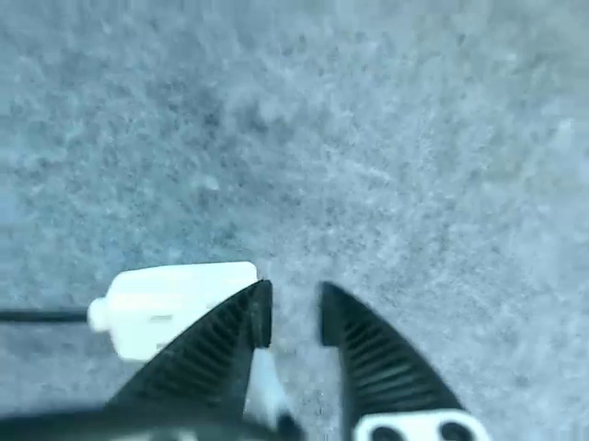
What is the true 3D distance from the plug at (x=175, y=299) to the spot at pixel (x=220, y=409)? Answer in a sentence.
I'd say 73 millimeters.
Estimate the distance that separates the spot at pixel (x=556, y=50) and the spot at pixel (x=386, y=410). Tell me briefly.
123 millimeters or so.
From the camera's point of view, which is nearer: the plug at (x=175, y=299) or the spot at pixel (x=386, y=410)? Answer in a sentence.
The spot at pixel (x=386, y=410) is nearer the lens.
